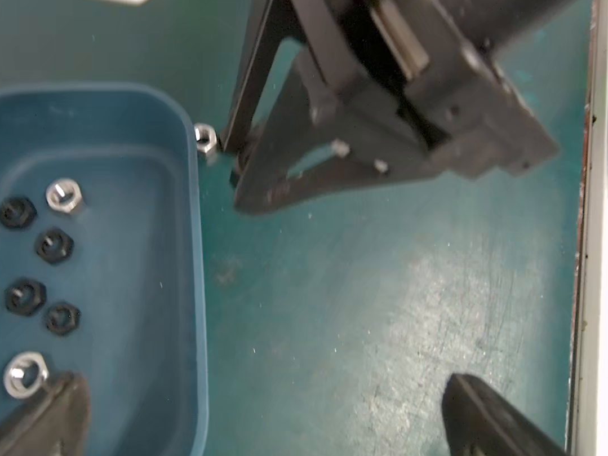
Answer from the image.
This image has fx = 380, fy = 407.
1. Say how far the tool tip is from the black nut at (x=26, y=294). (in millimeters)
Roughly 150 millimetres.
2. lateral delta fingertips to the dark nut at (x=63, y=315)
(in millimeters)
Estimate: 99 millimetres to the left.
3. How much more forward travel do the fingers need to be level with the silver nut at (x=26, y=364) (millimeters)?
About 57 millimetres, forward only.
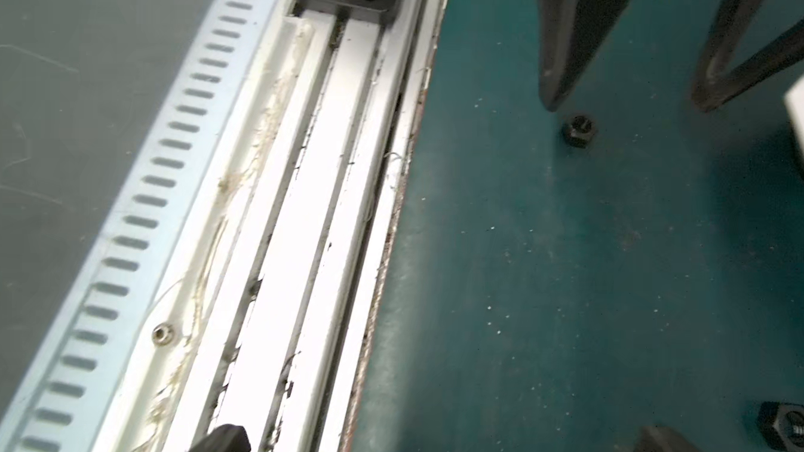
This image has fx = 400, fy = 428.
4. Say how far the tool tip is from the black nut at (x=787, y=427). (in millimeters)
Roughly 210 millimetres.
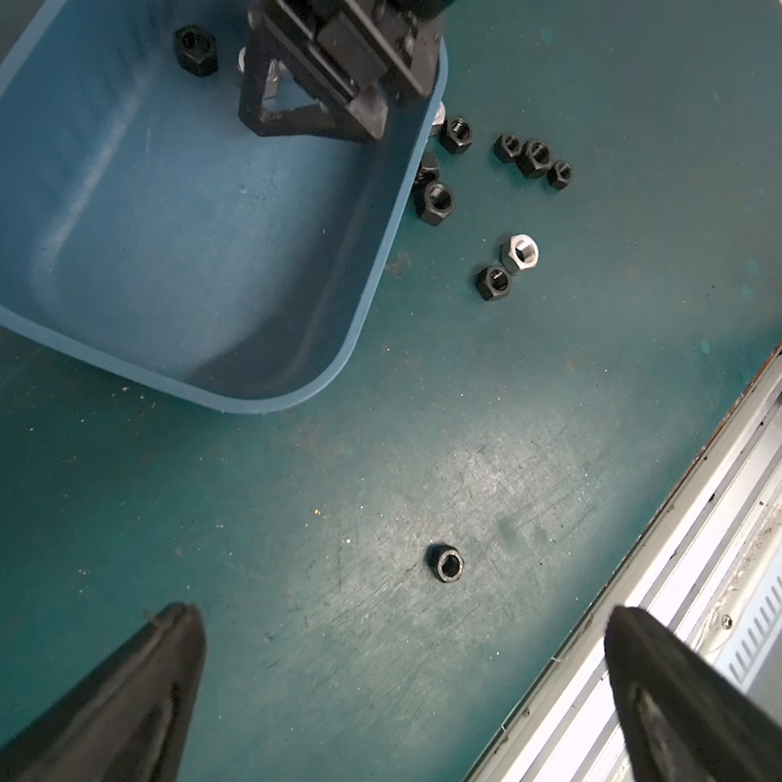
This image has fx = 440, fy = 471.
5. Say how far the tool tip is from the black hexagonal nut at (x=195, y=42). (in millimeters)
Roughly 304 millimetres.
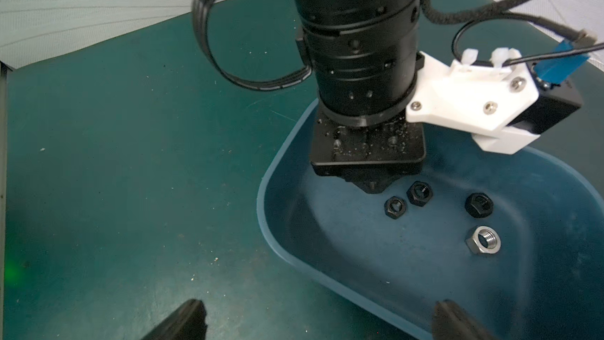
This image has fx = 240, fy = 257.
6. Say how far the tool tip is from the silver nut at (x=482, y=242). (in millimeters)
Roughly 209 millimetres.
